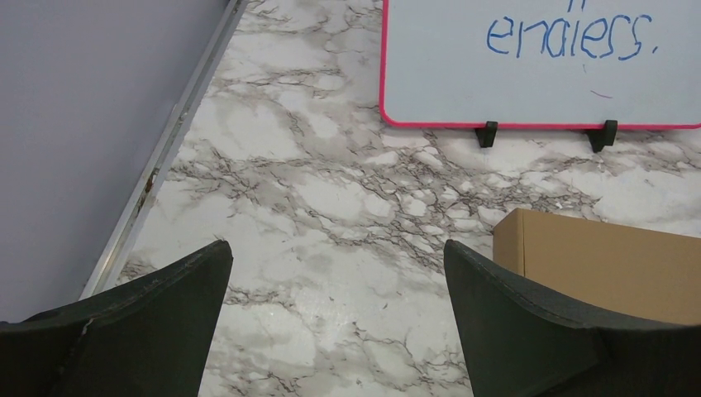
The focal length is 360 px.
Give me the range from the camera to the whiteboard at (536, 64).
405 mm
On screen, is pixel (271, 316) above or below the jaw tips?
Below
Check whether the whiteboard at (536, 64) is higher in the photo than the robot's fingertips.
Yes
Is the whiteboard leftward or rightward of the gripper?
Right
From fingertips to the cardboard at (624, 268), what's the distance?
315 mm
